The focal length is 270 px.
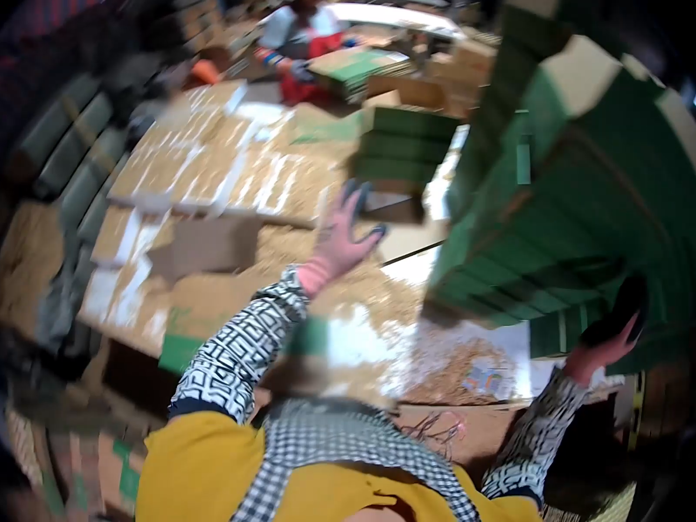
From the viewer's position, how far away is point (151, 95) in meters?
1.67

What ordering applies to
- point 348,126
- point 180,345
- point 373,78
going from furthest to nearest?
1. point 348,126
2. point 373,78
3. point 180,345

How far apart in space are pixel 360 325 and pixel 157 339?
0.61m

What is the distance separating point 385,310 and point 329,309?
153 millimetres

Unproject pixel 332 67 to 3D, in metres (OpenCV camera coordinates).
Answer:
(-0.048, -0.781, 0.867)

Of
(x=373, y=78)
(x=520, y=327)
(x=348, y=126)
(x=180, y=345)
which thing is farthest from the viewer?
(x=348, y=126)

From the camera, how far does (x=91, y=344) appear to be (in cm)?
105.9

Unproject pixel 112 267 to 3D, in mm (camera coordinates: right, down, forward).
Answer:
(-878, 17, 706)

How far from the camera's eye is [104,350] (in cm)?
113.8

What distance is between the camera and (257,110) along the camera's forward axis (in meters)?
1.06

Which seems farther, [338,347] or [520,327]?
[520,327]

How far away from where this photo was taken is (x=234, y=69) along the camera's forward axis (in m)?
2.36

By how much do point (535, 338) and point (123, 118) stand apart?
9.156 feet

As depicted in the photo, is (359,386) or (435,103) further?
(435,103)

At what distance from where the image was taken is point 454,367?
65.5 cm

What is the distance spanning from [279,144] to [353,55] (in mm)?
557

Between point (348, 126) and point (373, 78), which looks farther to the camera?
point (348, 126)

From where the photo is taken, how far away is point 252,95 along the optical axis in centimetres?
167.1

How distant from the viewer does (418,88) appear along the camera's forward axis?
69.6cm

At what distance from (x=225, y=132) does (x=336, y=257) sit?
856 mm

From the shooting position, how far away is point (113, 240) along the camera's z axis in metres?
0.70

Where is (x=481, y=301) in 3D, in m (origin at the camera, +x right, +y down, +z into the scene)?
(0.318, 0.093, 0.571)

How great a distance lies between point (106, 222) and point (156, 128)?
20.38 inches
